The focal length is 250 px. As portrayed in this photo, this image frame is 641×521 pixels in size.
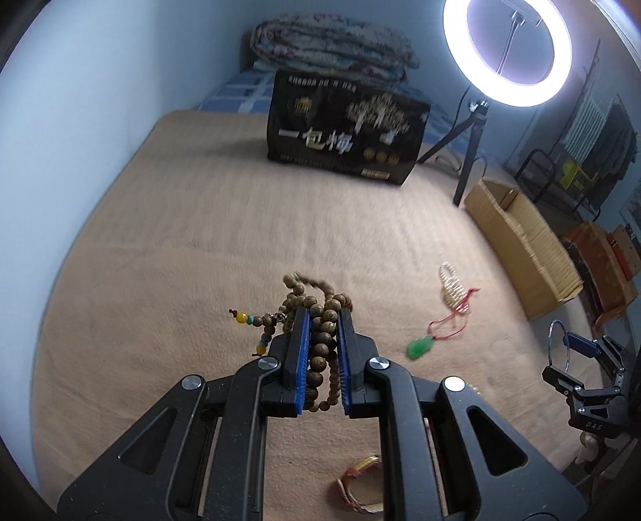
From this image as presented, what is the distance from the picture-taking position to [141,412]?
134 millimetres

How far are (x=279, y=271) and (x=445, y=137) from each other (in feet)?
1.351

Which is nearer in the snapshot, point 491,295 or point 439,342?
point 439,342

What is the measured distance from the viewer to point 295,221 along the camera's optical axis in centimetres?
29.8

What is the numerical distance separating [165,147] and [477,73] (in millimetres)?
553

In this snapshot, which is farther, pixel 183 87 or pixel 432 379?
pixel 183 87

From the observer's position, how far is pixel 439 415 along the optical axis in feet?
0.182

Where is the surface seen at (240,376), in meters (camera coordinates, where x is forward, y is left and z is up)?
(0.066, 0.025, -0.038)

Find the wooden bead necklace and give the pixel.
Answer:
(320, 341)

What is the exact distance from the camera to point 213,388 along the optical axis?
0.211 feet

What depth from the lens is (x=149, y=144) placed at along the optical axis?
346 millimetres

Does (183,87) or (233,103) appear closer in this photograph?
(183,87)

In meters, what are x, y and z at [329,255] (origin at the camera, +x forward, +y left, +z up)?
(0.276, -0.009, -0.003)

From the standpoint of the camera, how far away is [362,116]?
0.322 meters

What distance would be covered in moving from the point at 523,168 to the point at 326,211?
213.6 centimetres

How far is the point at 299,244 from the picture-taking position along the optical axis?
0.907 feet

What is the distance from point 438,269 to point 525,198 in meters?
0.337

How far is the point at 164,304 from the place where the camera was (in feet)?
0.656
